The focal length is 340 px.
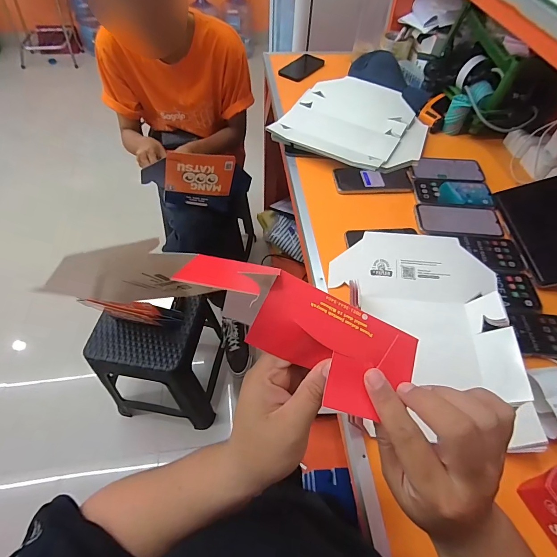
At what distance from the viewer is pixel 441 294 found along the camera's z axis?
0.591 metres

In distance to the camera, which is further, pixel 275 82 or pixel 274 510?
pixel 275 82

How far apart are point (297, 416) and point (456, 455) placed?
0.300 feet

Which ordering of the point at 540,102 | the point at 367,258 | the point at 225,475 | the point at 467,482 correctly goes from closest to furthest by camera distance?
the point at 467,482, the point at 225,475, the point at 367,258, the point at 540,102

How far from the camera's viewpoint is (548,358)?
1.782ft

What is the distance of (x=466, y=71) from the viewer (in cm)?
87.2

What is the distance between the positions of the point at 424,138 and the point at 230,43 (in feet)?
1.856

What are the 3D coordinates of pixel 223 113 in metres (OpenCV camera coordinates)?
(-0.169, -0.513, 1.047)

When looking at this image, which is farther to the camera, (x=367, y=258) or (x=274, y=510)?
(x=367, y=258)

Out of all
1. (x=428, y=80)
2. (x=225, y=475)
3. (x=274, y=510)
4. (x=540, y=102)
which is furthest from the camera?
(x=428, y=80)

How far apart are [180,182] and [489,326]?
2.492 ft

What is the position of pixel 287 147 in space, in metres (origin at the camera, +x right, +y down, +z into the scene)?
(0.022, -0.318, 0.820)

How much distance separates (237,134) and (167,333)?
682 mm

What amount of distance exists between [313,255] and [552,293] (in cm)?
49.5

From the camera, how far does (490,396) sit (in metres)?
0.213

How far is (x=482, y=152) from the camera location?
2.826 feet

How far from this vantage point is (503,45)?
760 mm

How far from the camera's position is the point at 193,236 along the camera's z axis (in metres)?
0.999

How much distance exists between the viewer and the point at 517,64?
740 millimetres

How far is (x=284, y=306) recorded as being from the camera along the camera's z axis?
0.231 metres

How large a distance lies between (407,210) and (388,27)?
0.754 meters

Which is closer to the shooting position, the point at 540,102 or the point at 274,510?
the point at 274,510

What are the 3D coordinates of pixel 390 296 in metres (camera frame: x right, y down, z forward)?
(0.198, 0.032, 0.597)
